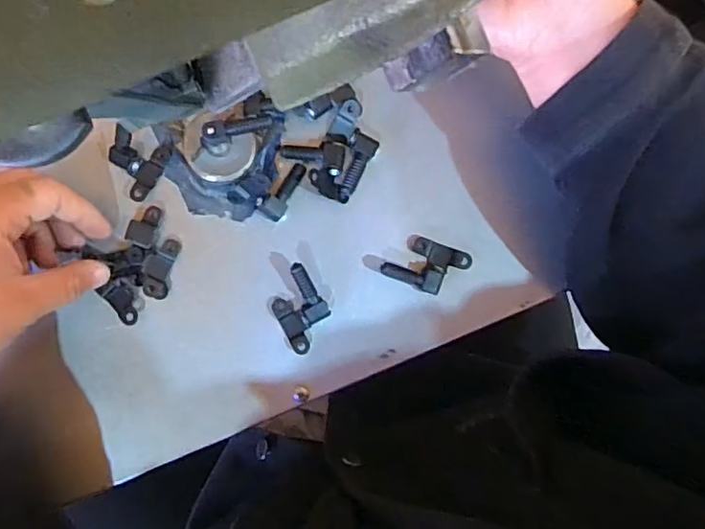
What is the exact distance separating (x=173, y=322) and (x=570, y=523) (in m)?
0.227

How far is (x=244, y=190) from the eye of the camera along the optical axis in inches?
12.64

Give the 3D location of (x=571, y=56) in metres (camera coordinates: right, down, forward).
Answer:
(0.099, -0.095, 0.269)

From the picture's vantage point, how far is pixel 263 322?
0.333 meters

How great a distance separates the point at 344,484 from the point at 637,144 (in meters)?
0.259

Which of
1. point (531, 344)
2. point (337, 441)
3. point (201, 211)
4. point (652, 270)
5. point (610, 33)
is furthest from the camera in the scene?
point (531, 344)

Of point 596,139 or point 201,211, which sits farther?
point 201,211

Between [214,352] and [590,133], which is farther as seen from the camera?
[214,352]

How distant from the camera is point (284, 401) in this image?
0.336 metres

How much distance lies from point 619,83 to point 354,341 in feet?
0.613

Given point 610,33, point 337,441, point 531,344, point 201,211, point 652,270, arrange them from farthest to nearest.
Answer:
point 531,344, point 337,441, point 201,211, point 652,270, point 610,33

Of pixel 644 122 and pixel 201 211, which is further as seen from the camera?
pixel 201 211

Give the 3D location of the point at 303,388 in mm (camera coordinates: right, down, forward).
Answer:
(-29, 73, 337)

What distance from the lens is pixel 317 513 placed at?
336 mm

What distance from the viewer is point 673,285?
0.295m

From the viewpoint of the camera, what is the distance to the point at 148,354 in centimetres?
32.9

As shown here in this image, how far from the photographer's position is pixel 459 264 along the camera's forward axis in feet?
1.110

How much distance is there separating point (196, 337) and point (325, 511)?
126mm

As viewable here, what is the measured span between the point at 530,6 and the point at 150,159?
212mm

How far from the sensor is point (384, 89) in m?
0.332

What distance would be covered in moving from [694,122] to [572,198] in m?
0.061

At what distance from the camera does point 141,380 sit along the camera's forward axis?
329 millimetres

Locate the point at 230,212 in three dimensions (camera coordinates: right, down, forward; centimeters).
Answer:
(-7.1, -3.0, 32.9)
